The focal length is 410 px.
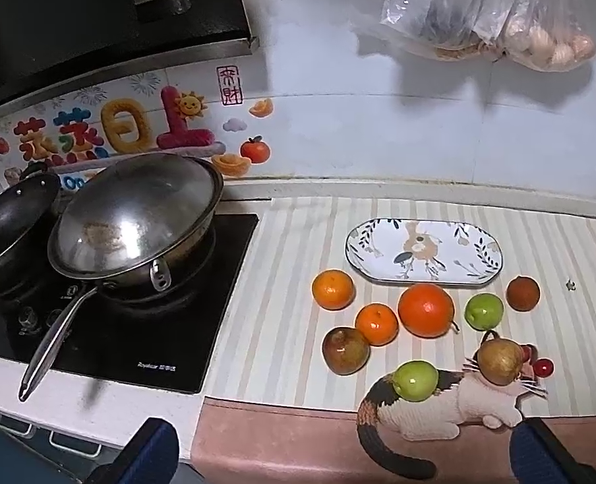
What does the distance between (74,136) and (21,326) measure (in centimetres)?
44.2

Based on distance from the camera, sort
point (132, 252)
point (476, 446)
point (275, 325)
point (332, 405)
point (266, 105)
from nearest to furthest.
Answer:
point (476, 446) < point (332, 405) < point (132, 252) < point (275, 325) < point (266, 105)

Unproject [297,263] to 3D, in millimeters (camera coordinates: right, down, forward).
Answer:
(-2, 38, 719)

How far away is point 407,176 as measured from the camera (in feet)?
2.630

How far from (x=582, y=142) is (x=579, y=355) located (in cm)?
43.4

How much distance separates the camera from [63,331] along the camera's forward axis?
0.464m

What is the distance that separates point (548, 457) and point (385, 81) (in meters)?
0.693

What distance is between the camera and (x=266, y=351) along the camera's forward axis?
589 mm

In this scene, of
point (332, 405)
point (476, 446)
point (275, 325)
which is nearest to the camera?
point (476, 446)

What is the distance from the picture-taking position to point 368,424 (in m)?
0.480

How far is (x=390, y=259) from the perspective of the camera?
2.272ft

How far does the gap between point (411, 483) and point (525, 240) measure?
522 mm

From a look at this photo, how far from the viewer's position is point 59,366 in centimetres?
60.3

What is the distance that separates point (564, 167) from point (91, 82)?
0.940 m

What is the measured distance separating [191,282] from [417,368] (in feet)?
1.356

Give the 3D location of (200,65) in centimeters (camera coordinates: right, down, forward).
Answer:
(-18.8, -33.6, 69.9)

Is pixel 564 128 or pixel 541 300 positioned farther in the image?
pixel 564 128

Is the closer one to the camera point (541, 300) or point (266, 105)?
point (541, 300)

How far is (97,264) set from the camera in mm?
543

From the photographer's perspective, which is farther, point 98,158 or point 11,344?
point 98,158

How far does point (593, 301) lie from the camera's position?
0.572 metres

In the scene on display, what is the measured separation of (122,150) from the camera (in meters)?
0.854

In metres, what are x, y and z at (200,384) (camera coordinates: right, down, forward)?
(-0.146, 0.203, 0.551)
